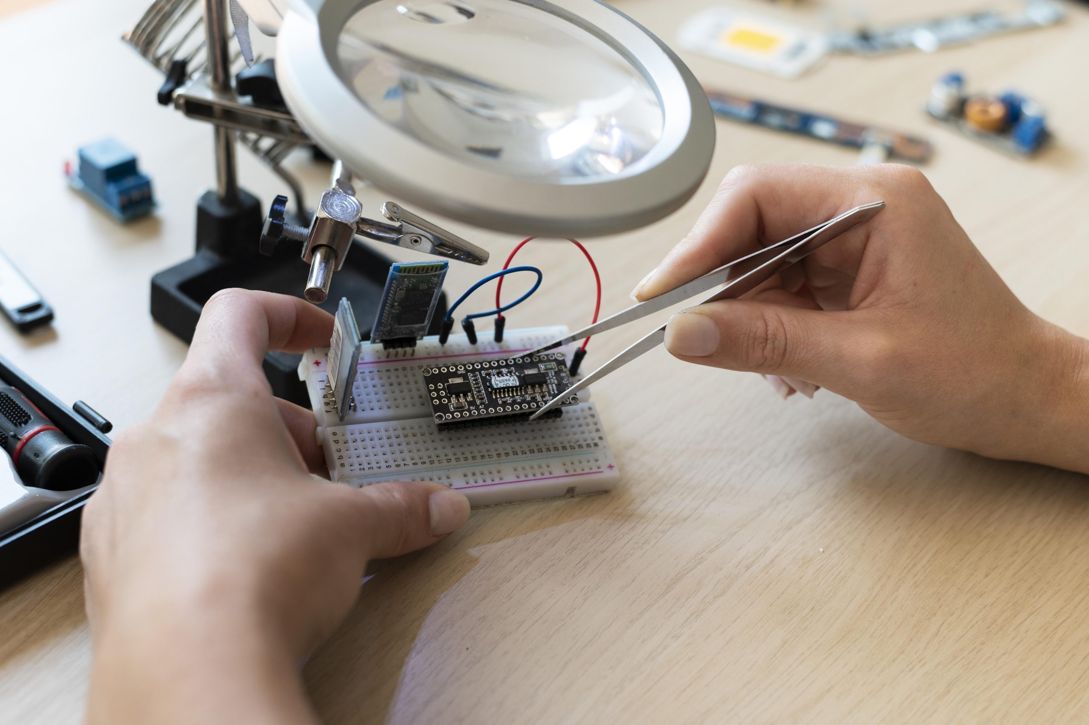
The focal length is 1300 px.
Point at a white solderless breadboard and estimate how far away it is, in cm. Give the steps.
Location: (456, 454)
Endpoints: (310, 399), (615, 462)
Size in the image = √((615 - 310)² + (462 - 399)²) = 311 px
True size ≈ 9.0 cm
Depth = focal length · true size / size in the image = 1300 · 9.0 / 311 = 37.6 cm
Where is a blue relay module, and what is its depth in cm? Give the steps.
Location: (112, 180)
Endpoints: (80, 150), (148, 212)
Size in the image = √((148 - 80)² + (212 - 150)²) = 92 px
True size ≈ 3.1 cm
Depth = focal length · true size / size in the image = 1300 · 3.1 / 92 = 43.8 cm
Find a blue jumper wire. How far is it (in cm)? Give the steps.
Location: (488, 280)
Endpoints: (446, 315), (540, 273)
Size in the image = √((540 - 446)² + (315 - 273)²) = 103 px
True size ≈ 3.1 cm
Depth = focal length · true size / size in the image = 1300 · 3.1 / 103 = 39.1 cm
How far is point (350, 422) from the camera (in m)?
0.371
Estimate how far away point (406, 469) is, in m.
0.364
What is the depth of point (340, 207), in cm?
33.2
